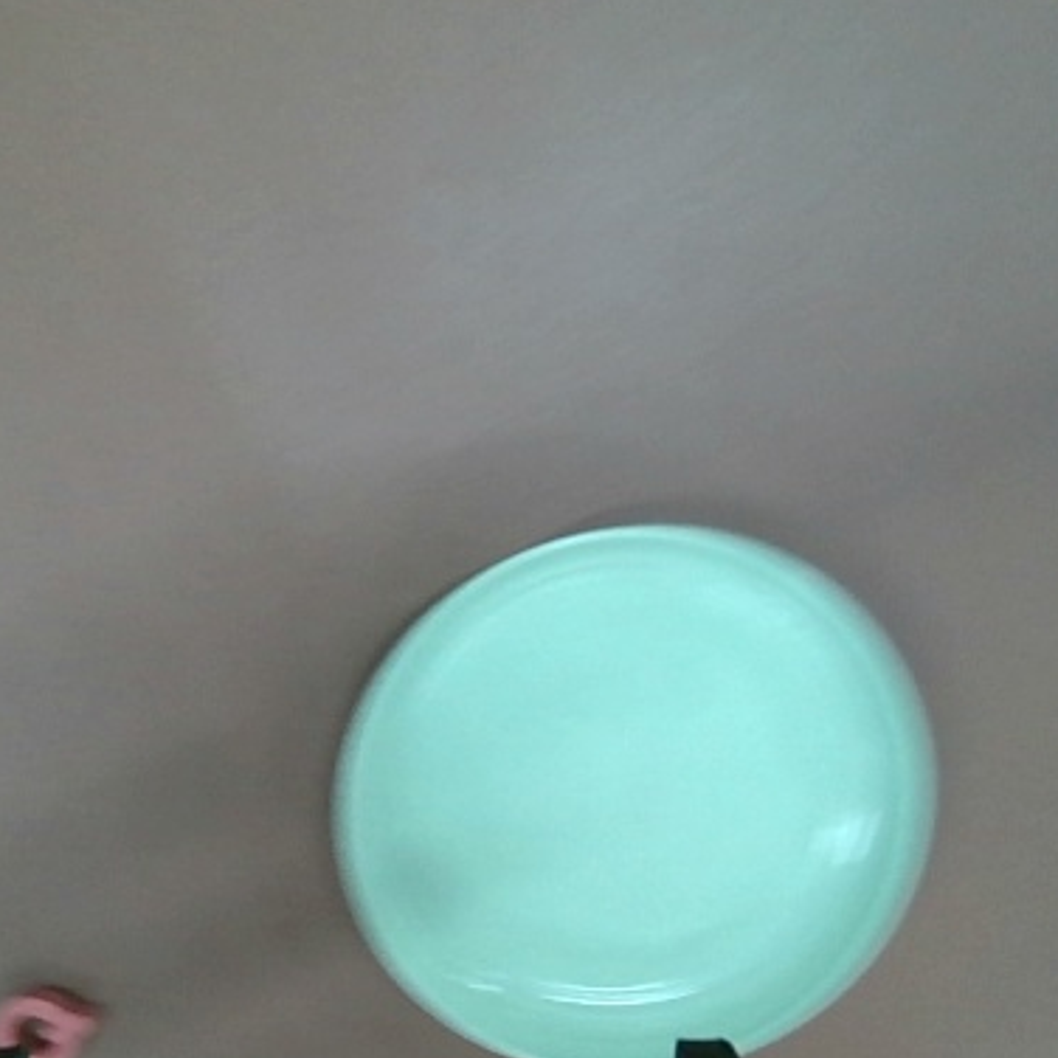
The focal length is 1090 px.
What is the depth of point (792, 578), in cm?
35.3
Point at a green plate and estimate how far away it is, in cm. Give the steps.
Pixel: (634, 803)
Edge pixels: (336, 800), (932, 800)
Span in pixels = 932 - 336 = 596 px
Actual span ≈ 20.2 cm
Distance from the camera = focal length · actual span / span in pixels = 1090 · 20.2 / 596 = 36.9 cm
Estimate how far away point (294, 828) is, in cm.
40.1
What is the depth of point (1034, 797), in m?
0.39
